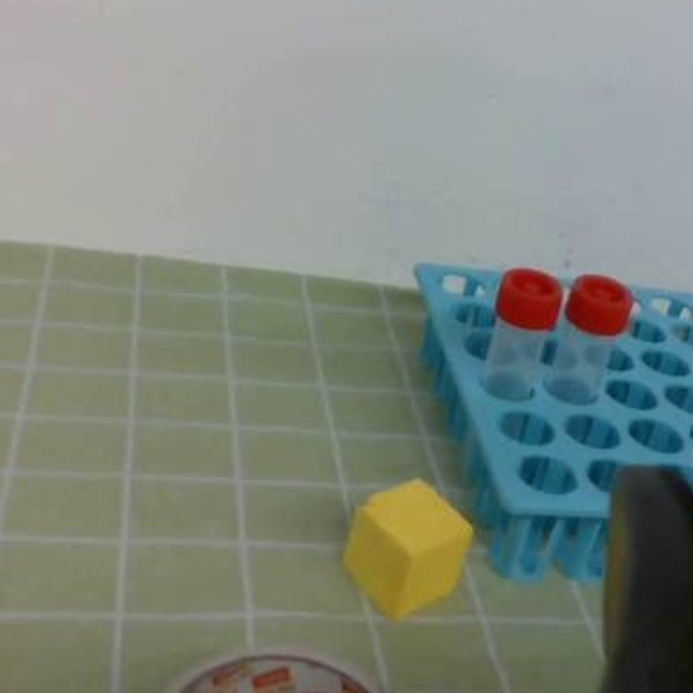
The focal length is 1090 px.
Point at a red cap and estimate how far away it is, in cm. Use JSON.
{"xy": [526, 293], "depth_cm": 50.0}
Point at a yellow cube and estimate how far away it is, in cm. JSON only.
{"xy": [406, 548], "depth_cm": 43.7}
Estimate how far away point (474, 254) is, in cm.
71.1
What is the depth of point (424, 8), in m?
0.621
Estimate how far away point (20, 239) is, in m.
0.653
